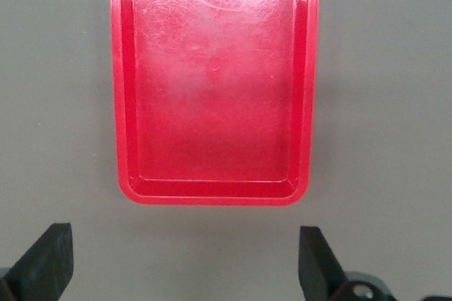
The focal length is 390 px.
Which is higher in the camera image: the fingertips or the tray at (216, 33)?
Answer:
The tray at (216, 33).
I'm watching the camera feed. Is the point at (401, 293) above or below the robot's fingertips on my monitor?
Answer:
Below.
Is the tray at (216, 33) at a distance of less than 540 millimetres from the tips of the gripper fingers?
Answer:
Yes.
